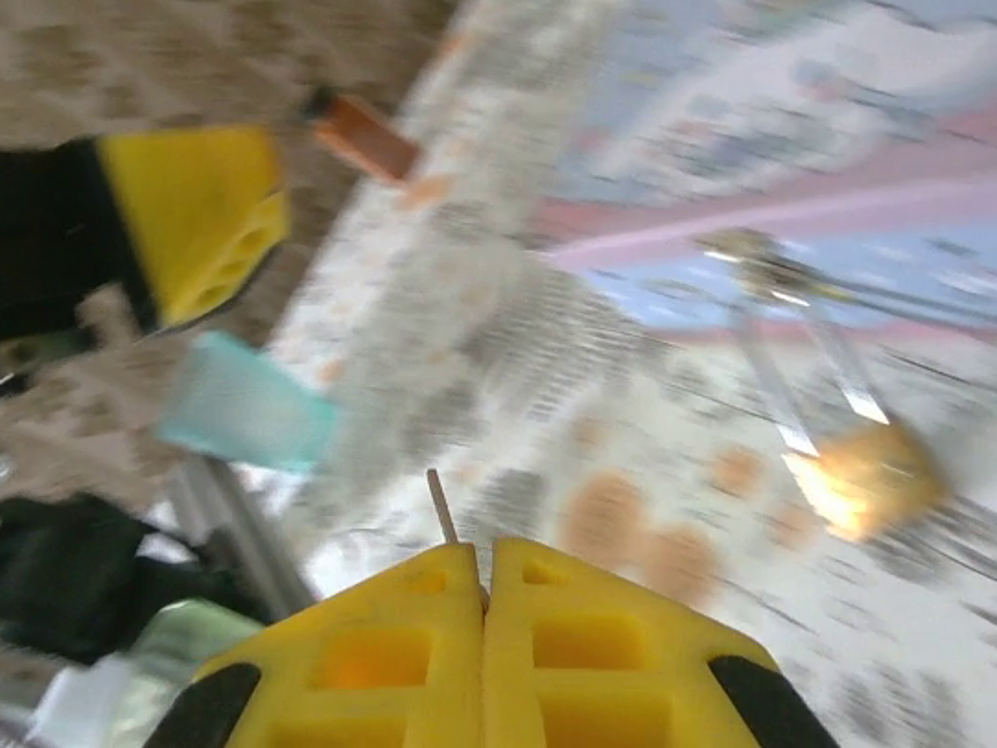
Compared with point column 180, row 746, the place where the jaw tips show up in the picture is higher.
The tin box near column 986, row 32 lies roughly 6.4 inches from the fingertips.
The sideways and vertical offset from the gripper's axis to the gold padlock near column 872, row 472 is 4.1 inches right and 1.8 inches down.
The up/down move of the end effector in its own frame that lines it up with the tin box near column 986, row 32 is 2.4 inches up.
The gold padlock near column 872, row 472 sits 7.3 inches from the camera.
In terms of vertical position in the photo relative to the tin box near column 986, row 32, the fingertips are further down.
